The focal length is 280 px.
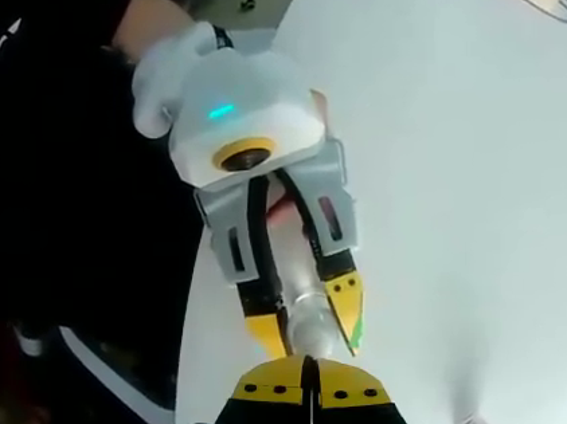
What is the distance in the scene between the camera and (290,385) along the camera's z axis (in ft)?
0.258

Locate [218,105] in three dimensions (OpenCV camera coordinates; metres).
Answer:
(-0.026, -0.041, 0.102)

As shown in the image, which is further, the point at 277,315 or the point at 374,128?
the point at 374,128

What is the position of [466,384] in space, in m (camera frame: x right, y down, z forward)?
(0.177, 0.173, 0.202)

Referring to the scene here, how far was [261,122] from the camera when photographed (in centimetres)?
10.5

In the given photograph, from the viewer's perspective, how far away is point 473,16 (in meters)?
0.238

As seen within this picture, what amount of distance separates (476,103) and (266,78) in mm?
242

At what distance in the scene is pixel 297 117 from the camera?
0.361ft

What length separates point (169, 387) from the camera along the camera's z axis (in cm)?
28.1

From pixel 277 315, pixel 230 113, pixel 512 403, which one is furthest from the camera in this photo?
pixel 512 403

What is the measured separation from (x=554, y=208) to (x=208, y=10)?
4.881 feet

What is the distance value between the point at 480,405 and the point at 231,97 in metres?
0.348

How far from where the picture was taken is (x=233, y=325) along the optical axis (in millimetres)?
233

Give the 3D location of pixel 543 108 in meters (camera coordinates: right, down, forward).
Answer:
(0.303, -0.132, 0.218)

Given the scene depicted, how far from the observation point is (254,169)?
0.156m

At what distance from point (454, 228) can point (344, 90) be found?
0.530ft

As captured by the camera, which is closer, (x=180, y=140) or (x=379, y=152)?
(x=180, y=140)

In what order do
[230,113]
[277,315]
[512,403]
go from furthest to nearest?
1. [512,403]
2. [277,315]
3. [230,113]

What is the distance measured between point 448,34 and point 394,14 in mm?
66

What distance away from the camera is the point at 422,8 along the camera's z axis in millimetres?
245

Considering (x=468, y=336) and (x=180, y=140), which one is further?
(x=468, y=336)

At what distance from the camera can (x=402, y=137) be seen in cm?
23.3

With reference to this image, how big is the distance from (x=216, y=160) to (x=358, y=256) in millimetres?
154
